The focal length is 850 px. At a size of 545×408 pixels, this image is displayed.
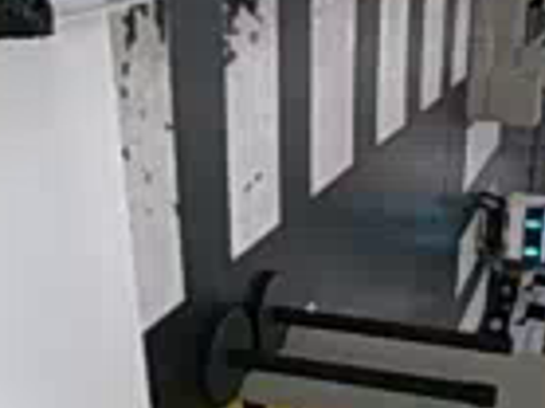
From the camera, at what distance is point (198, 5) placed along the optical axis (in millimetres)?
2409

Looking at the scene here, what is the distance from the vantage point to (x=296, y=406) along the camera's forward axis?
2792 mm

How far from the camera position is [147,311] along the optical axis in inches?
90.68

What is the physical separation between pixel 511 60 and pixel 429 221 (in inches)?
86.87

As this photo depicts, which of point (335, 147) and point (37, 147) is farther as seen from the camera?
point (335, 147)

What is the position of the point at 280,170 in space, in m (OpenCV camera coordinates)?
(0.037, -0.114, 3.100)

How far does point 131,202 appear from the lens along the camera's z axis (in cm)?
218.6

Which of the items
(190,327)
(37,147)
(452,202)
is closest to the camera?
(37,147)

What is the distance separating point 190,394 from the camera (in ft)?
8.54

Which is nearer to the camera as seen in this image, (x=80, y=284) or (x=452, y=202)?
(x=80, y=284)

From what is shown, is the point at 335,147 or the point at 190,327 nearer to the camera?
the point at 190,327

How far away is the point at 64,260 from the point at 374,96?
11.724 ft

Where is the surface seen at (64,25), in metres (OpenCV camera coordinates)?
(-0.140, -0.121, 0.619)

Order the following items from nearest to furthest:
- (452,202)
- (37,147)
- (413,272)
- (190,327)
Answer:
(37,147) < (190,327) < (413,272) < (452,202)

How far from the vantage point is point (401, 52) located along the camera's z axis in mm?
4496

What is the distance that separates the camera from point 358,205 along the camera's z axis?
13.396 feet

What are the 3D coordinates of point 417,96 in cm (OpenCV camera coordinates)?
(85.9, -62.5, 499.3)

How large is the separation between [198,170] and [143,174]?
29.7 centimetres

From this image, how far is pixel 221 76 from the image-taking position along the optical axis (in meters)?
2.58

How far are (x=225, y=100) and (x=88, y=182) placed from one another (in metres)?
1.98

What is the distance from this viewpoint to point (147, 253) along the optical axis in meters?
2.28

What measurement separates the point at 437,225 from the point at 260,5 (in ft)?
11.51

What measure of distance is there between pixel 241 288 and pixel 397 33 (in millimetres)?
2042
